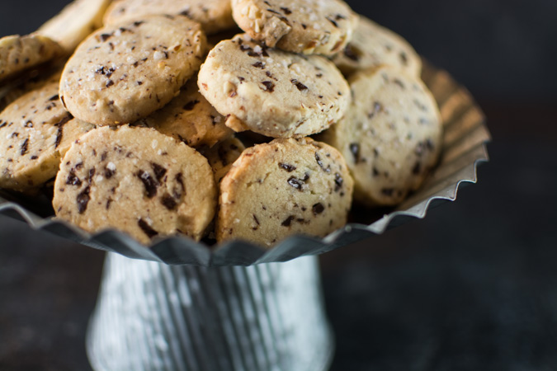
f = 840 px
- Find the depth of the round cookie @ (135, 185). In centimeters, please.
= 28.5
